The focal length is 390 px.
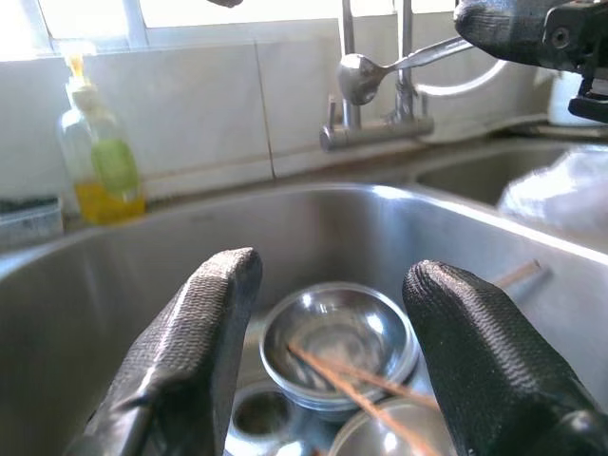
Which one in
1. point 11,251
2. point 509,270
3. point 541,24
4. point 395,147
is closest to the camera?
point 541,24

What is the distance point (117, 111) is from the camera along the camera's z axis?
486 mm

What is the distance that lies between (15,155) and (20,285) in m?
0.18

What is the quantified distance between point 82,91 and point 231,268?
0.44 metres

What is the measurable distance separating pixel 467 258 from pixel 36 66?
52.6 centimetres

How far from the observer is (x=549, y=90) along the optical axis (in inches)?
27.65

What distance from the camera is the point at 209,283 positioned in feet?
0.24

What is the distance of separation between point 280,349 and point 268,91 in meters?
0.35

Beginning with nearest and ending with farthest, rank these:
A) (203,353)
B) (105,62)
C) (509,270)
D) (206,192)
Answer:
(203,353), (509,270), (105,62), (206,192)

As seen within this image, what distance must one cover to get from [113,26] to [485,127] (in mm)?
628

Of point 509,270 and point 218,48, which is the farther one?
point 218,48

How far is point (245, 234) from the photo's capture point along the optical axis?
1.738 feet

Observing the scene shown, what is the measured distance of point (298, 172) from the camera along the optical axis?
60.4 cm

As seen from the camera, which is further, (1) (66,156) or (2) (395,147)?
(2) (395,147)

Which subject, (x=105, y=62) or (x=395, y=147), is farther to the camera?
(x=395, y=147)

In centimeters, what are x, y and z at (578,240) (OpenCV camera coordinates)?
(21.7, 1.1, 30.7)

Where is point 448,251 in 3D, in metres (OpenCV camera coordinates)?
(0.152, 0.026, 0.414)

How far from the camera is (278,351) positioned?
0.45 meters

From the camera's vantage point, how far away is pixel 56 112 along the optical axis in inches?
18.10

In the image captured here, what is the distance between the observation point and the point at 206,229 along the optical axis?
1.670ft

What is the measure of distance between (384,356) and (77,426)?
33.0cm

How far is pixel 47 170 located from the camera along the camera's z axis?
0.47 metres

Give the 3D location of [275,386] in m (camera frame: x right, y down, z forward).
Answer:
(-0.039, 0.196, 0.472)
